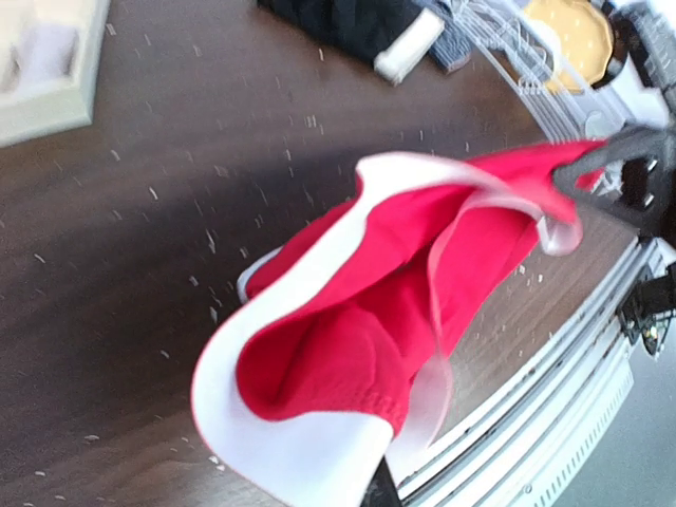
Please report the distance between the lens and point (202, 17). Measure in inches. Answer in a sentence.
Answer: Measured from the camera, point (202, 17) is 12.7in away.
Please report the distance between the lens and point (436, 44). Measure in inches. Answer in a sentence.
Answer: Measured from the camera, point (436, 44) is 16.6in away.
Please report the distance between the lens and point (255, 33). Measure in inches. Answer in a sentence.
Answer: Measured from the camera, point (255, 33) is 13.4in away.
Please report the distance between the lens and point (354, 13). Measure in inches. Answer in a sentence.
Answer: Measured from the camera, point (354, 13) is 13.5in away.
